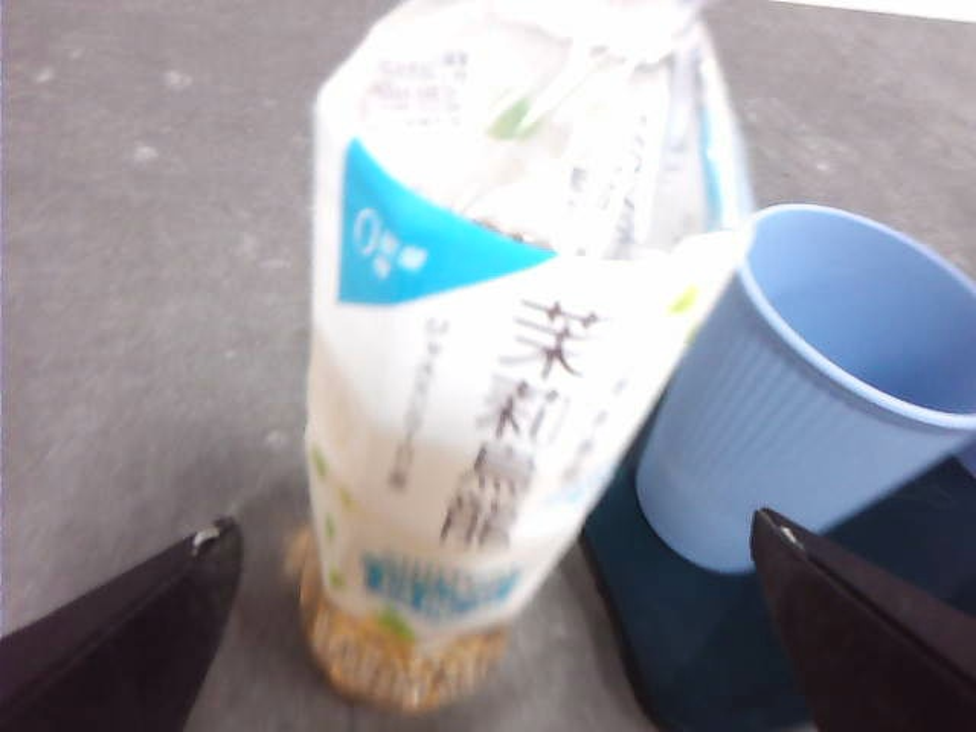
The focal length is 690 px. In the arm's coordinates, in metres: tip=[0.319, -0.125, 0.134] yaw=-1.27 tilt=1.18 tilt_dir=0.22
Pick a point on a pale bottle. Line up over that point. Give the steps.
Pale bottle: at (504, 383)
Where the gripper would land: (505, 533)
Offset right in the image ≈ -0.007 m
Offset up in the image ≈ -0.002 m
Image right, in the arm's axes = (cos(yaw), sin(yaw)) = (cos(-1.27), sin(-1.27)) = (0.296, -0.955)
Image up, in the arm's axes = (-sin(yaw), cos(yaw)) = (0.955, 0.296)
Move = offset right · image right + offset up · image up = -0.007 · (0.296, -0.955) + (-0.002) · (0.955, 0.296) = (-0.004, 0.006) m
Goal = tip + move = (0.319, -0.125) + (-0.004, 0.006) = (0.315, -0.119) m
Length of the move = √((-0.004)² + 0.006²) = 0.007 m
Lined up already (within 0.02 m)? 0.007 < 0.02, so yes
